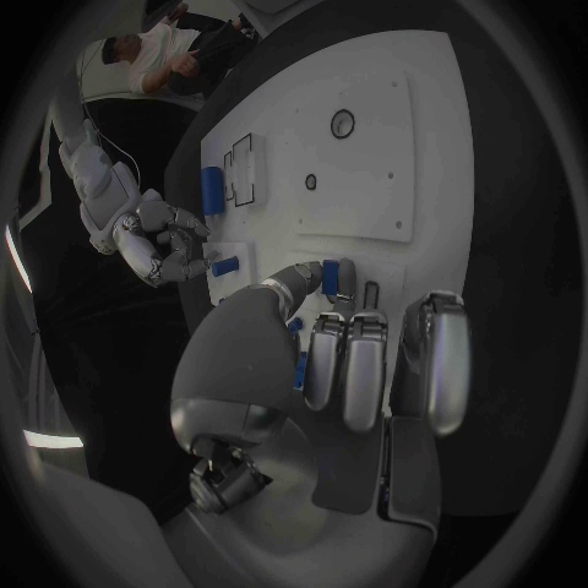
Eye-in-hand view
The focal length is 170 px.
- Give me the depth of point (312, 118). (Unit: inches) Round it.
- ~5 inches.
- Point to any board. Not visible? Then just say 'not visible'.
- (404, 147)
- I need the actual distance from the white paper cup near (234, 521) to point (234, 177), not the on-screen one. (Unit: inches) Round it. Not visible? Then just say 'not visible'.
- not visible
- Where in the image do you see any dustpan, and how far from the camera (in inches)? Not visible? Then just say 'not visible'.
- not visible
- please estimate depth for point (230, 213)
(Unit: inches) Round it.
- ~9 inches.
